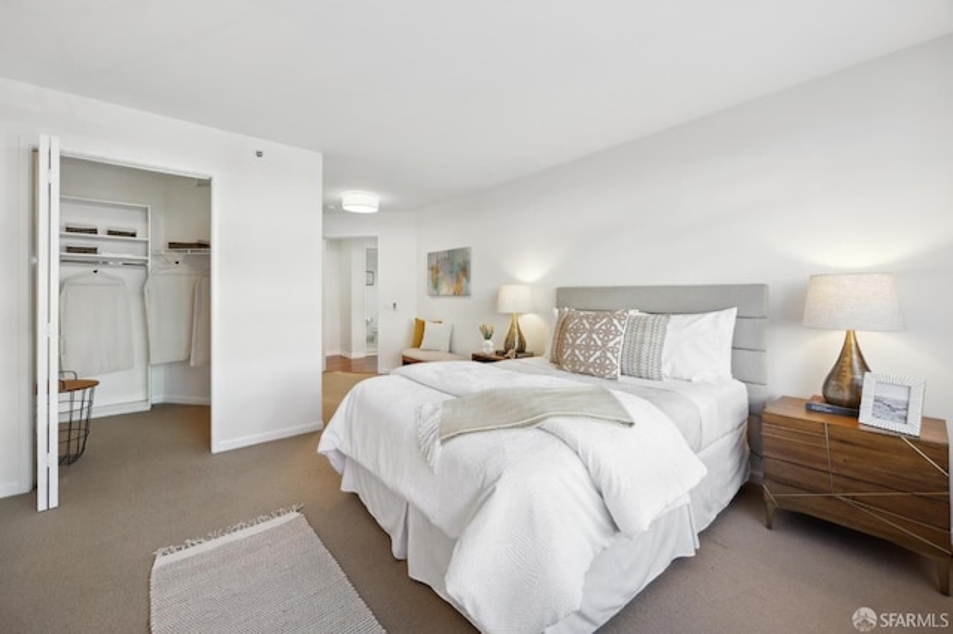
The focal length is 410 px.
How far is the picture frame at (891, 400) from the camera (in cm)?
185.9
